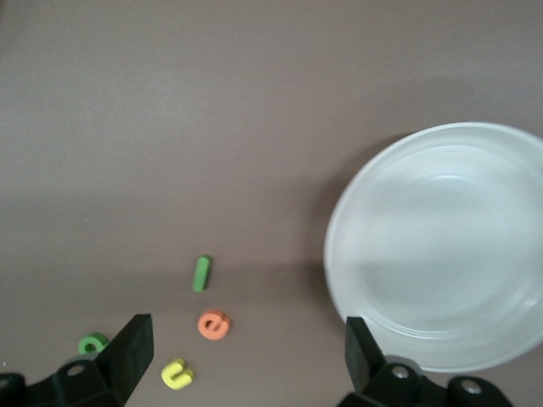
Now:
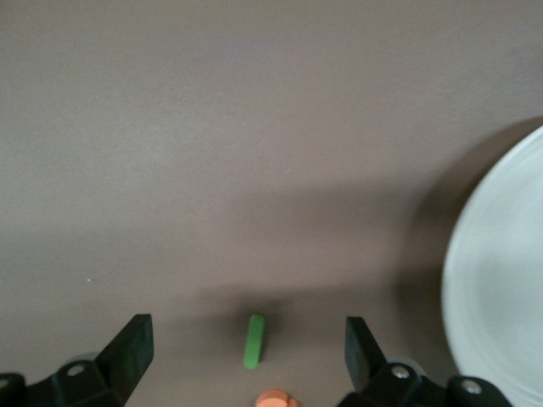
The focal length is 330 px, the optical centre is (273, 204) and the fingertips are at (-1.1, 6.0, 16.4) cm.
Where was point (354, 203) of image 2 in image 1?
[277, 185]
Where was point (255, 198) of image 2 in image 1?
[210, 173]
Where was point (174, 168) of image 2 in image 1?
[152, 145]
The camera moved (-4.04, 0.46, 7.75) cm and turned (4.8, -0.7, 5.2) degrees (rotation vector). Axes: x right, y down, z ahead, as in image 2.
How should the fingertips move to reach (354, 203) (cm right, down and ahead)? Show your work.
In image 1: (277, 185)
Lens distortion: small
Without the rotation = (277, 185) rotated by (-4.8, 0.7, -5.2) degrees = (281, 212)
Shift in x = 281 - 354 = -73 px
Pixels from centre = 281 - 273 = 8 px
Depth = (focal length × move right - pixels from centre × move ahead) / shift = (330 × (-4.04) - 8 × 7.75) / (-73) = (-1333.2 - 62) / (-73) = -1395.2 / (-73) = 19.1 cm
Right of the camera = (x - centre x) × depth / focal length = (354 - 273) × 19.1 / 330 = 4.7 cm
Down from the camera = (y - centre y) × depth / focal length = (203 - 204) × 19.1 / 330 = -0.1 cm
From the fingertips = (right, down, depth) - fingertips = (4.7, -0.1, 19.1) - (-1.1, 6.0, 16.4) = (5.8, -6.1, 2.7) cm
Between the fingers? no
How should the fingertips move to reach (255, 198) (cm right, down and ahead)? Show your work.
In image 1: (210, 173)
Lens distortion: small
Without the rotation = (210, 173) rotated by (-4.8, 0.7, -5.2) degrees = (213, 206)
Shift in x = 213 - 255 = -42 px
Pixels from centre = 213 - 273 = -60 px
Depth = (focal length × move right - pixels from centre × move ahead) / shift = (330 × (-4.04) - (-60) × 7.75) / (-42) = (-1333.2 - (-465)) / (-42) = -868.2 / (-42) = 20.7 cm
Right of the camera = (x - centre x) × depth / focal length = (255 - 273) × 20.7 / 330 = -1.1 cm
Down from the camera = (y - centre y) × depth / focal length = (198 - 204) × 20.7 / 330 = -0.4 cm
From the fingertips = (right, down, depth) - fingertips = (-1.1, -0.4, 20.7) - (-1.1, 6.0, 16.4) = (0.0, -6.4, 4.3) cm
Between the fingers? no
